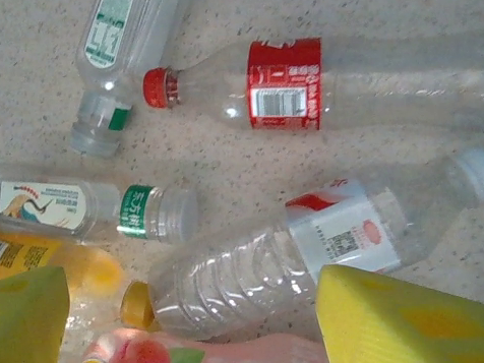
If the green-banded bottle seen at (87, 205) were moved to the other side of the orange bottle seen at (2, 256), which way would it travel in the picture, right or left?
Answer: left
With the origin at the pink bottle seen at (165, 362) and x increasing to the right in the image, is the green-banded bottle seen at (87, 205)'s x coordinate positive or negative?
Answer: negative
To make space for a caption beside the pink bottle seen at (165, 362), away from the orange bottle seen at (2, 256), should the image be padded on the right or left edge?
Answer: right
